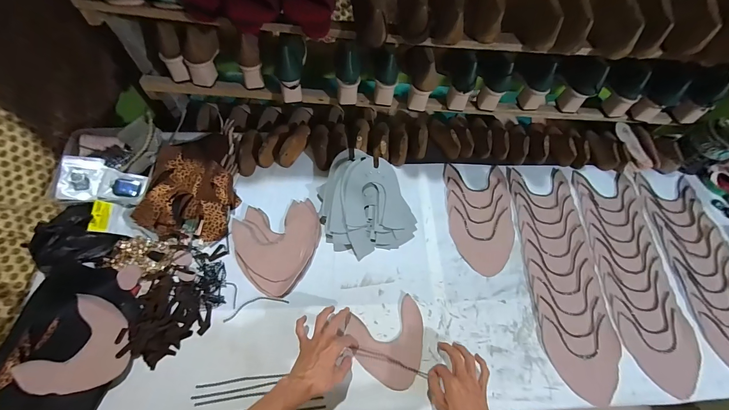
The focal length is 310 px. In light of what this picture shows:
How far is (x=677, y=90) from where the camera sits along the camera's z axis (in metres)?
0.733

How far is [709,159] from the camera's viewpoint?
845 millimetres

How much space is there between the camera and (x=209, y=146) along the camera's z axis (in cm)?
76.8

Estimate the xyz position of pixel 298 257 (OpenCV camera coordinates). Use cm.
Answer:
(-14.9, 11.7, 69.0)

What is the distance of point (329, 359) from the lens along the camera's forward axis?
521mm

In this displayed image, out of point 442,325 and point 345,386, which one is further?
point 442,325

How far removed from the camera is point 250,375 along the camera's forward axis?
59.5 cm

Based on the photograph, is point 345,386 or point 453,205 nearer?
point 345,386

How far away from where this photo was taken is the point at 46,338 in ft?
1.919

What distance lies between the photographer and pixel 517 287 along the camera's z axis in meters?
0.709

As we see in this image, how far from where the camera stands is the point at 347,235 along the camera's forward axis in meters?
0.702

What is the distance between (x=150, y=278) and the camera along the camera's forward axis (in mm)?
653

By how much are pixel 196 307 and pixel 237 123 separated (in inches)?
20.73

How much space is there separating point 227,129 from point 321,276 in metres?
0.471

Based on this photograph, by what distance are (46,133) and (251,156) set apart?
0.475 meters

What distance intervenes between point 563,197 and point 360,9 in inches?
27.07

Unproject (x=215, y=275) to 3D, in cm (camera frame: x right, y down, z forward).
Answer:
(-32.5, 15.4, 66.8)

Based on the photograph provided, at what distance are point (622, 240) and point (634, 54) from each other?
433 millimetres

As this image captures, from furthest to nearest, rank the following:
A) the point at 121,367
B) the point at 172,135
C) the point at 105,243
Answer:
the point at 172,135 → the point at 105,243 → the point at 121,367

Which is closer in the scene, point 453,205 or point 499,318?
point 499,318

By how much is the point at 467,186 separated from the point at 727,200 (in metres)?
0.741

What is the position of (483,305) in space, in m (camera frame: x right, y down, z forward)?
(0.267, 0.224, 0.684)

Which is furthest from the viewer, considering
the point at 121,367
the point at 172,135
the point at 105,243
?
the point at 172,135
